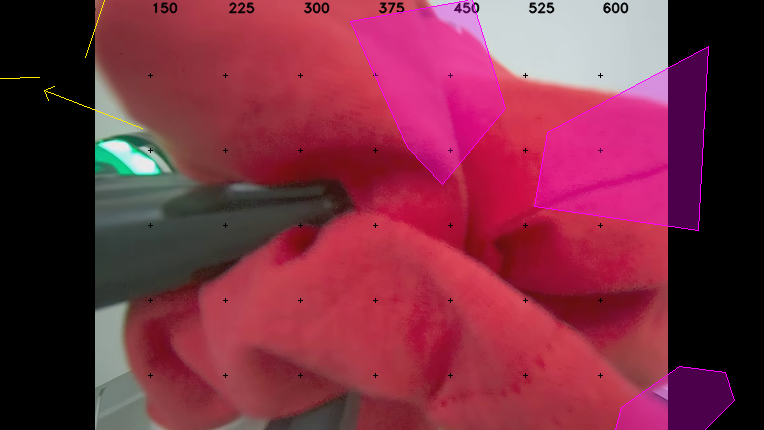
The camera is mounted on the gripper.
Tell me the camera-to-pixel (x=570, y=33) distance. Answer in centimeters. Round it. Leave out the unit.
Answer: 47
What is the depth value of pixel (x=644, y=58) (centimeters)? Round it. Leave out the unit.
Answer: 39
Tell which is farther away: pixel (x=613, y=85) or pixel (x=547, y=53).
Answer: pixel (x=547, y=53)
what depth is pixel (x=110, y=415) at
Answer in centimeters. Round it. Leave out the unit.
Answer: 63
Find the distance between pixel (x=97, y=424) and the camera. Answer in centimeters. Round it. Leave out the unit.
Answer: 61
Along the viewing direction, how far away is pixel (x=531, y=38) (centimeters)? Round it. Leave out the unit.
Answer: 53
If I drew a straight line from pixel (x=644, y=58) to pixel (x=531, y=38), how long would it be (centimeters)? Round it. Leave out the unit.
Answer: 18
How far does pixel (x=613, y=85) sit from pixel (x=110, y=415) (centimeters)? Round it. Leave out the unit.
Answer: 101
